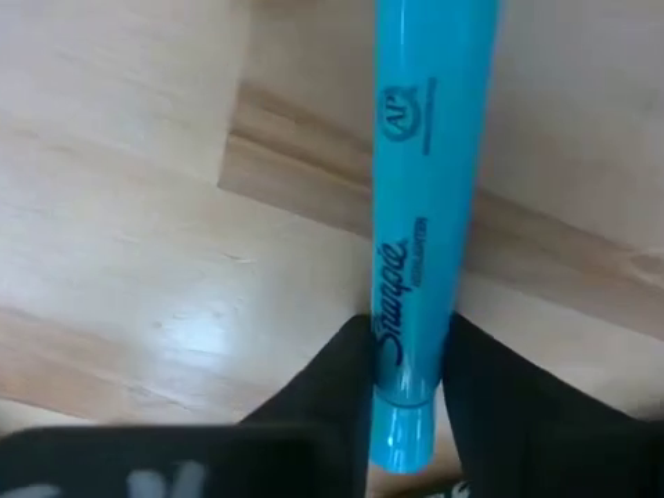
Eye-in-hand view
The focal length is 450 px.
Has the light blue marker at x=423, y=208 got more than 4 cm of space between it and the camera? yes
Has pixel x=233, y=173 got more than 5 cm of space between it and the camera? yes
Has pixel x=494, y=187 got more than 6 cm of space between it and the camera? yes
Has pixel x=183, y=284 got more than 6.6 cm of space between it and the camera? yes
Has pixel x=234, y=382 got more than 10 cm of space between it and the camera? yes
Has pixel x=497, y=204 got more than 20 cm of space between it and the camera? no
